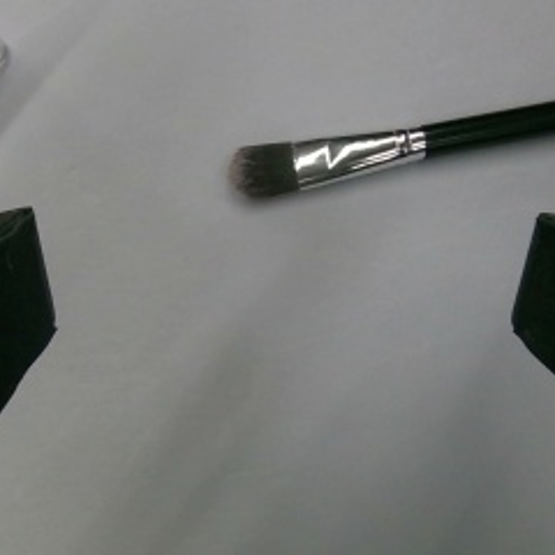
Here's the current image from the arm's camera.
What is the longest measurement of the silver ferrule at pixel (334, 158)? about 0.05m
